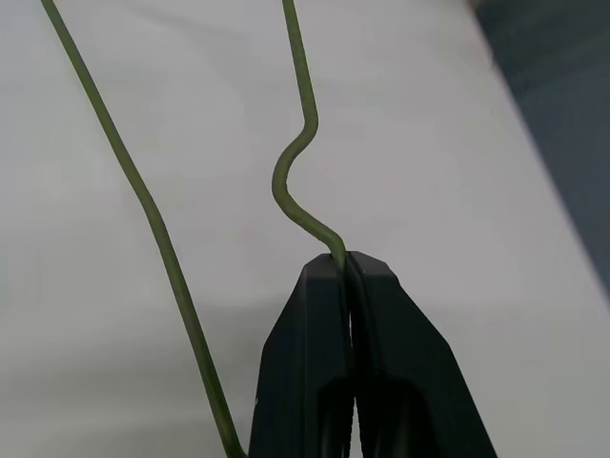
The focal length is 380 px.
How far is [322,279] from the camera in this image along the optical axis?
78 mm

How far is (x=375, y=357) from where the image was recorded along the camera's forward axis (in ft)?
0.21

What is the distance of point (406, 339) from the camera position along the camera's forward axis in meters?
0.07

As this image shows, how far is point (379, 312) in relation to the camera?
7.0cm

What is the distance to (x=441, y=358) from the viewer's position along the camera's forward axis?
6.4 cm

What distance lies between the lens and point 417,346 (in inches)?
2.55
